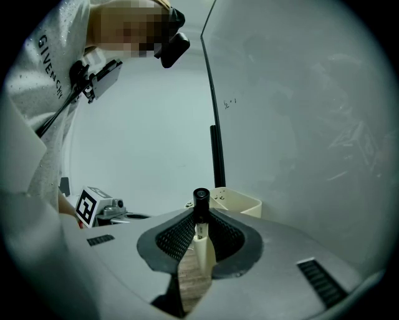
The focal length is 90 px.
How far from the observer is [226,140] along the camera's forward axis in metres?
0.205

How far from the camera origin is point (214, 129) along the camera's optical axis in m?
0.245

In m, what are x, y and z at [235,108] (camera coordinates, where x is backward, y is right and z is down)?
(-0.163, 0.067, -0.100)

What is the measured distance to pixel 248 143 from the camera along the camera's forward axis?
14.3 cm

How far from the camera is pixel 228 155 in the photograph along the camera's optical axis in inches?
7.84

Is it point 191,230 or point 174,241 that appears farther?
point 191,230

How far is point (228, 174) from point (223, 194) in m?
0.050

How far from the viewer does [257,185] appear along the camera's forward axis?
12.7 cm

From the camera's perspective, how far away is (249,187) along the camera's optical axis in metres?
0.142

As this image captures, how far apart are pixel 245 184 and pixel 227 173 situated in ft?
0.197

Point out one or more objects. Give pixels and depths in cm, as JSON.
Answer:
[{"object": "whiteboard marker", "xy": [201, 206], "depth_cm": 9.4}]

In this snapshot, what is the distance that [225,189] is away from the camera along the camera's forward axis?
0.207 meters

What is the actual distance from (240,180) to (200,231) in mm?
110

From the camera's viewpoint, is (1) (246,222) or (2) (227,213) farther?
(2) (227,213)

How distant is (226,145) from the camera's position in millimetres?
205

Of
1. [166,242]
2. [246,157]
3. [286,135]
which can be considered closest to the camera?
[166,242]

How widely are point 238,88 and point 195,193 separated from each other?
19.1cm

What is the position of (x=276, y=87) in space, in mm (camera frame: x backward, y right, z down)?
(-80, 93, -88)
